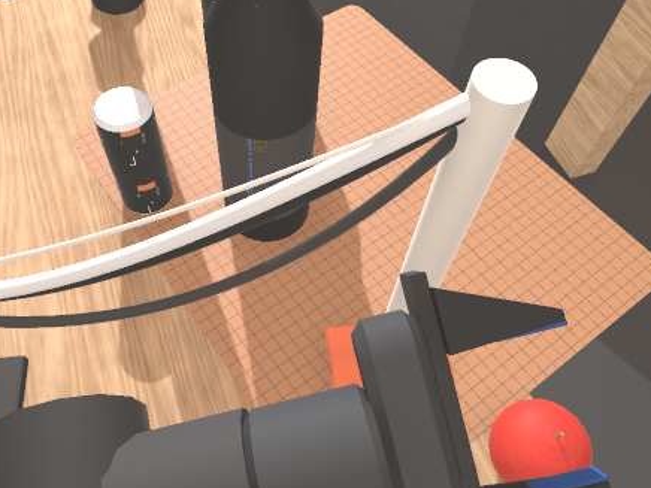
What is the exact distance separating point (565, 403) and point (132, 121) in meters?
1.361

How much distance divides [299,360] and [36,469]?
14.20 inches

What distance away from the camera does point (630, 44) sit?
1.545 meters

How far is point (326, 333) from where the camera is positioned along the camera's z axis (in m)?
0.554

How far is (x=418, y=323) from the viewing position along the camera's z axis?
8.79 inches

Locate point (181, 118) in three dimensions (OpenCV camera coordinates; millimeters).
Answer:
(-167, -145, 693)

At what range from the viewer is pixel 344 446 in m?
0.205

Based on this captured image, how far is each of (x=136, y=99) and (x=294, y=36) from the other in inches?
7.20

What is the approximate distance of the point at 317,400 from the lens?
221mm

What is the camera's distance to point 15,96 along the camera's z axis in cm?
69.6

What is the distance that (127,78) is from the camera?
28.46 inches

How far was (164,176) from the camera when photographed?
1.951 feet

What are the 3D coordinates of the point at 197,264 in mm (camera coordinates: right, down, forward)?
(-127, 21, 596)

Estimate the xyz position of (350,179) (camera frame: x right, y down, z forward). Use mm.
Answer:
(12, -33, 312)

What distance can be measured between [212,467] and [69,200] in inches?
19.52

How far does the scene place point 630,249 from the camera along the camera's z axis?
64.1 cm
